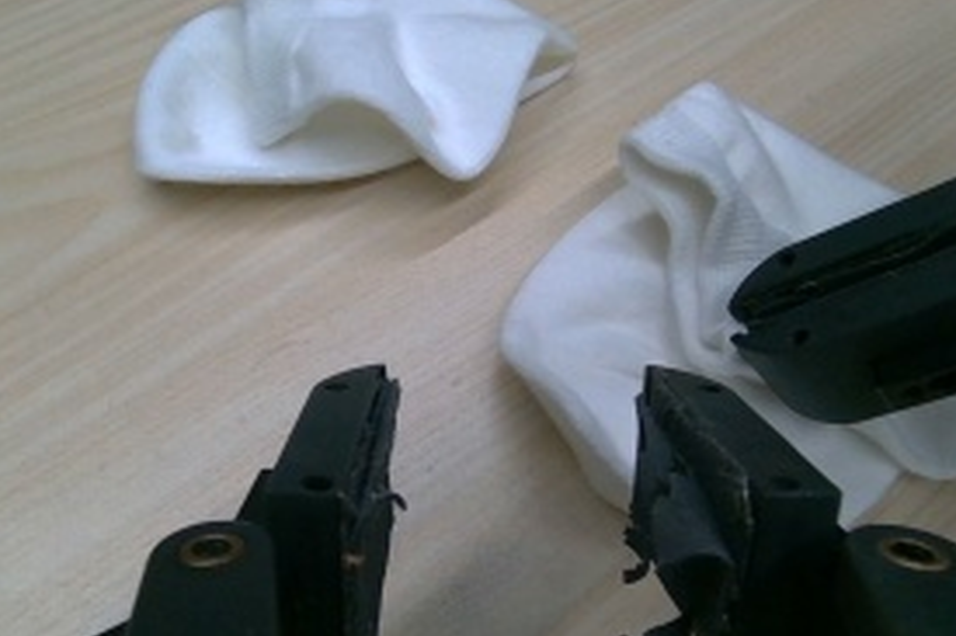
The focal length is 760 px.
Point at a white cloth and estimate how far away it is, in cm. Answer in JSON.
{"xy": [331, 78], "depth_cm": 15.5}
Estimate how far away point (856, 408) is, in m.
0.119
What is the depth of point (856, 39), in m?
0.211
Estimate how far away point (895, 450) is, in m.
0.134
